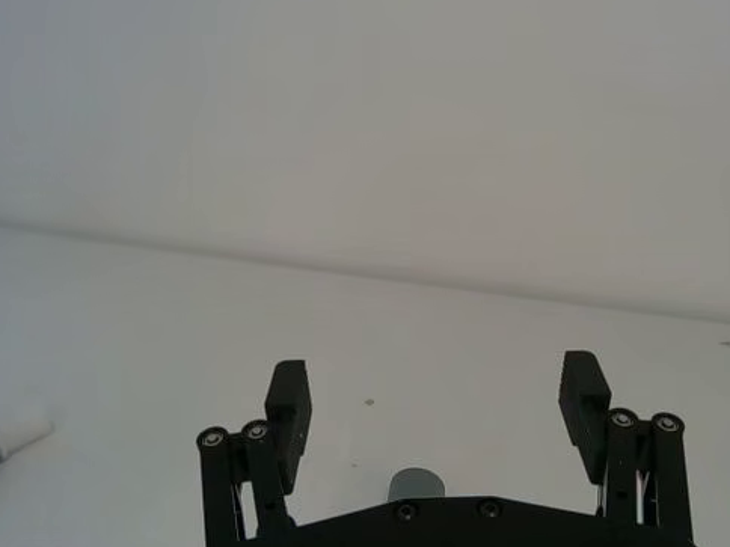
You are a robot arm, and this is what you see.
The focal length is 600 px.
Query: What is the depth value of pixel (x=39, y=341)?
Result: 41.5 cm.
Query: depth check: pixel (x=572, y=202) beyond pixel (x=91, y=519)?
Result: Yep.
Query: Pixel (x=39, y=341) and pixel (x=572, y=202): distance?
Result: 37.1 cm.
